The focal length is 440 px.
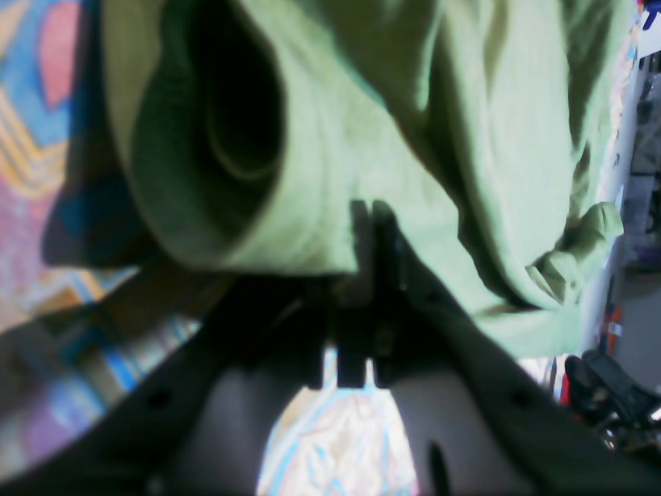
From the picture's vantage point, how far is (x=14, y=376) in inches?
3.19

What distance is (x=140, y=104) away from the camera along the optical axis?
0.085 meters

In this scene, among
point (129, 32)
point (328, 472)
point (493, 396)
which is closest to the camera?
point (493, 396)

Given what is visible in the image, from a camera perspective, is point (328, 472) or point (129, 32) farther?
point (328, 472)

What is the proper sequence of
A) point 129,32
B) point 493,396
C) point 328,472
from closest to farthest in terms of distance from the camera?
point 493,396, point 129,32, point 328,472

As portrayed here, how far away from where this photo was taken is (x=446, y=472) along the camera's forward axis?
73mm

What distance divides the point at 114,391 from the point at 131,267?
0.027 m

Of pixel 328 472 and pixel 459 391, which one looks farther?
pixel 328 472

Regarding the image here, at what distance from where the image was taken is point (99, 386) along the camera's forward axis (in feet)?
0.304

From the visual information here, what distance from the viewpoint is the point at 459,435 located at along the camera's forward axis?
68 mm

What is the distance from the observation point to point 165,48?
0.086 m

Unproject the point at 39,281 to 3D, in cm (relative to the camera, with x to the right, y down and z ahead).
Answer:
(-5.3, 0.6, 8.2)

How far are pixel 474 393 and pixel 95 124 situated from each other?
8.2 centimetres

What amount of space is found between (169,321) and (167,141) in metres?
0.041

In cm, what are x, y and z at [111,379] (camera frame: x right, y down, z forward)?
(-4.6, 2.8, 9.4)

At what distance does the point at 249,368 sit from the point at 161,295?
0.035 m

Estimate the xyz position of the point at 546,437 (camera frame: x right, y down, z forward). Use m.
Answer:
(0.028, 0.025, 0.056)

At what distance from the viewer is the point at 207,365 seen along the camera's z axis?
0.070 m

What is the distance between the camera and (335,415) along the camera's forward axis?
16.3 centimetres

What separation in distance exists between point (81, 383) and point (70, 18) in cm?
6.9

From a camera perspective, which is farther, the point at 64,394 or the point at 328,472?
the point at 328,472

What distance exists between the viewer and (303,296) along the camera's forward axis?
92 mm
